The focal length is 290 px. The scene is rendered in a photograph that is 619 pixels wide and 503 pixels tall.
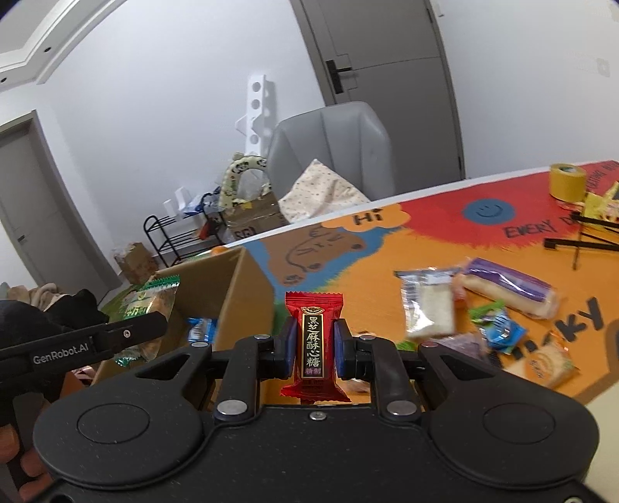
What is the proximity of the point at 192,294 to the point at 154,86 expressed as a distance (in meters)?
2.02

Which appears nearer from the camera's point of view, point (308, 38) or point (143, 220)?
point (308, 38)

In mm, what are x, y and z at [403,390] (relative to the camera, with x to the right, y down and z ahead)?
(21, 33, 64)

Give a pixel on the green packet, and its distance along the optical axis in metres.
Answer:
[151,305], 0.182 metres

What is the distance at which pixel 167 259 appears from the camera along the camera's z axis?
7.723 ft

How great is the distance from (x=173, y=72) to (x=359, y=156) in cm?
156.4

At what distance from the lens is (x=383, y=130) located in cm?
90.3

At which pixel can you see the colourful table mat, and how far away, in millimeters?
[425,216], 469 millimeters

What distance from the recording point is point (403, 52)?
4.809ft

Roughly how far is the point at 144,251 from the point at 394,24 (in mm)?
2671

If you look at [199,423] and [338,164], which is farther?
[338,164]

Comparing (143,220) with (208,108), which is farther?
(143,220)

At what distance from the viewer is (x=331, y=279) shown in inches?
16.02

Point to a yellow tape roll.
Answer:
(566, 181)

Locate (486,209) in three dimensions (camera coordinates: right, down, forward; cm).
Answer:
(28.8, -7.9, 43.1)

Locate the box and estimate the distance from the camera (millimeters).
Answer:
[247, 286], 301 millimeters

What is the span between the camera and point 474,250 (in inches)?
14.22

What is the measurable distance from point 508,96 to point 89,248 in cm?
334.6

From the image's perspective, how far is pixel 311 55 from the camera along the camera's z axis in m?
1.51

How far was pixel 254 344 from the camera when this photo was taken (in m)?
0.09

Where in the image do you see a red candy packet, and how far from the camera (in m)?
(312, 344), 0.122 m

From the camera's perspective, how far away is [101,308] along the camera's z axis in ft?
7.16
